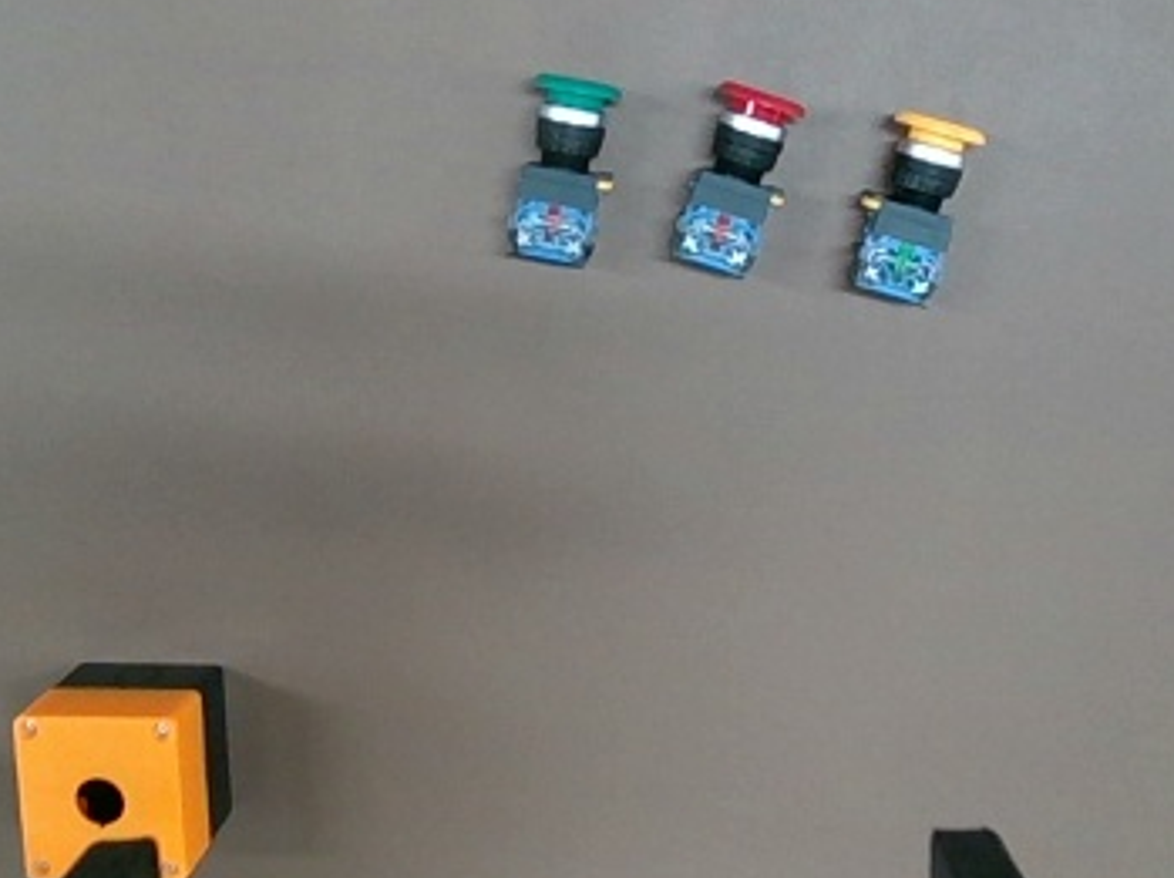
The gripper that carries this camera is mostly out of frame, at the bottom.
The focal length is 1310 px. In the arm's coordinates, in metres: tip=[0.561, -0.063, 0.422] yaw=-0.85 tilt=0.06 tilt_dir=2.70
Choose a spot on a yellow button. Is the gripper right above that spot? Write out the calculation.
Yellow button: at (913, 210)
Where the gripper would land: (651, 382)
Error right in the picture ≈ 0.111 m
Error up in the picture ≈ 0.077 m
Picture right, in the arm's axes = (cos(yaw), sin(yaw)) = (cos(-0.85), sin(-0.85)) = (0.660, -0.751)
Picture up, in the arm's axes = (-sin(yaw), cos(yaw)) = (0.751, 0.660)
Move = error right · picture right + error up · picture up = 0.111 · (0.660, -0.751) + 0.077 · (0.751, 0.660) = (0.131, -0.033) m
Target = tip + move = (0.561, -0.063) + (0.131, -0.033) = (0.692, -0.096) m
Length of the move = √(0.131² + (-0.033)²) = 0.135 m
Lined up (within 0.02 m)? 0.135 ≥ 0.02, so no
